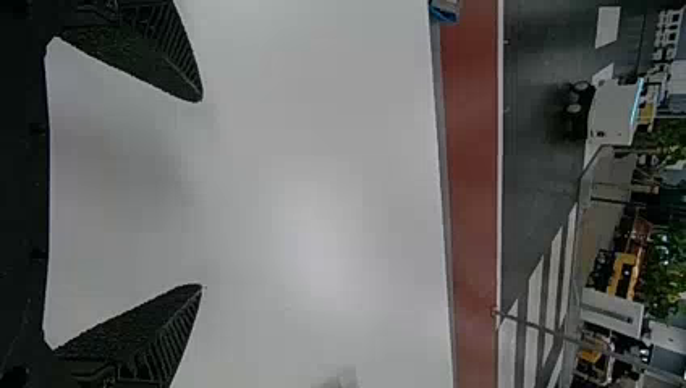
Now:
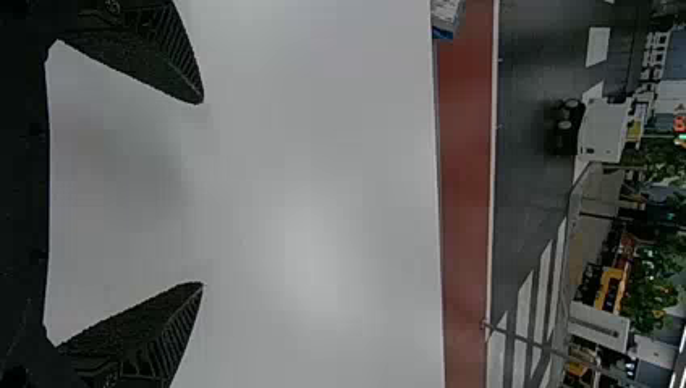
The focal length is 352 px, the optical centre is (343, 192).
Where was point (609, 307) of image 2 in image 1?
[622, 293]
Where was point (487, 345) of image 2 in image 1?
[498, 332]
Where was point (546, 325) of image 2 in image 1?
[557, 312]
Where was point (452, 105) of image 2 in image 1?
[457, 90]
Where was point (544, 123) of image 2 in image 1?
[553, 107]
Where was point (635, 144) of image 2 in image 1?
[647, 126]
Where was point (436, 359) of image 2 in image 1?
[442, 340]
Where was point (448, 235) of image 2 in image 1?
[456, 222]
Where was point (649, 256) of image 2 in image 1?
[663, 241]
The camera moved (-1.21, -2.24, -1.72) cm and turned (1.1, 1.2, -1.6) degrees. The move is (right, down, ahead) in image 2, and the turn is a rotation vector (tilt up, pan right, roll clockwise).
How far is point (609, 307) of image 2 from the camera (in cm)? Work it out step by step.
In image 1: (622, 293)
Lens distortion: small
Without the rotation = (622, 293) rotated by (-1.1, -1.2, 1.6) degrees = (609, 306)
Parallax in y = 306 − 307 = -1 px, too small to triangulate
Depth by eye ≈ 660.8 cm
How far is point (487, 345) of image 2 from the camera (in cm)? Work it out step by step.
In image 1: (498, 332)
Lens distortion: small
Without the rotation = (498, 332) rotated by (-1.1, -1.2, 1.6) degrees = (486, 343)
Parallax in y = 343 − 345 = -2 px, too small to triangulate
Depth by eye ≈ 331.4 cm
